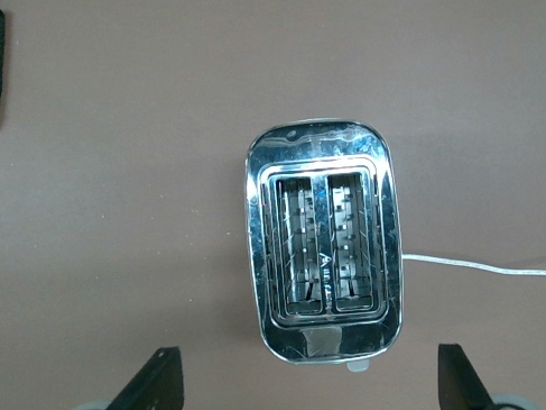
Query: Need depth of the toaster @ (x=323, y=249) from the camera.
A. 32.5 inches B. 60.3 inches C. 17.5 inches D. 112.0 inches
Result: C.
